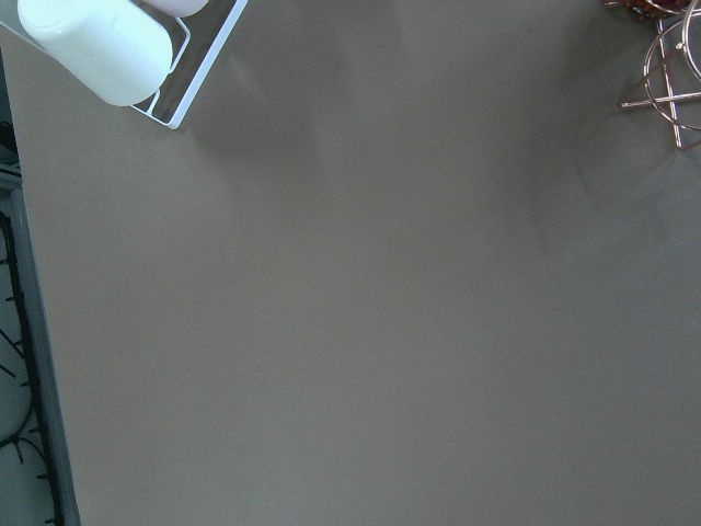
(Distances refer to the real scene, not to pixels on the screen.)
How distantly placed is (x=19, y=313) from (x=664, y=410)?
4.786 ft

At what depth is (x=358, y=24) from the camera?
46.0 cm

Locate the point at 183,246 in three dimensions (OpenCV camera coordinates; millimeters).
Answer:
(-157, -19, 478)

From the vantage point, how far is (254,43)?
0.474 m

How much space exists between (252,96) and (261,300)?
0.189 metres

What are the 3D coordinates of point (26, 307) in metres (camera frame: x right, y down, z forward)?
(-0.854, 0.109, 1.339)

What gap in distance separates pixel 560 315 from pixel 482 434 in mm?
120

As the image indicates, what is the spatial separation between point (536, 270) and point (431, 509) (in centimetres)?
22.2

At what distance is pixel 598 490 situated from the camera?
0.415 metres

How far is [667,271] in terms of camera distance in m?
0.413

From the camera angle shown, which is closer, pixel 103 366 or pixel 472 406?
pixel 472 406

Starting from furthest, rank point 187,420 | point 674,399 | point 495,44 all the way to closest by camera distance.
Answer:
point 187,420 > point 495,44 > point 674,399

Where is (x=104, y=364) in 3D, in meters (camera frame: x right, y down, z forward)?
(-0.235, 0.094, 0.486)

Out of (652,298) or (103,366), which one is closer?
(652,298)

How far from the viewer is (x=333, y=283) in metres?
0.455

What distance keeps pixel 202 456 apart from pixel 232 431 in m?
0.038

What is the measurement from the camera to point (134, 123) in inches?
19.28

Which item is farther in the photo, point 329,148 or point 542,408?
point 329,148

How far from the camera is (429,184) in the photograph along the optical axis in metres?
0.445

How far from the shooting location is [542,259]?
16.86 inches

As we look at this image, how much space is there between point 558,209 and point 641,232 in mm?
68

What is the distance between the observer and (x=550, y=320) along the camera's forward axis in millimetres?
425

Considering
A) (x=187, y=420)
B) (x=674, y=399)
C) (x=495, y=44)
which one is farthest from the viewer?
(x=187, y=420)
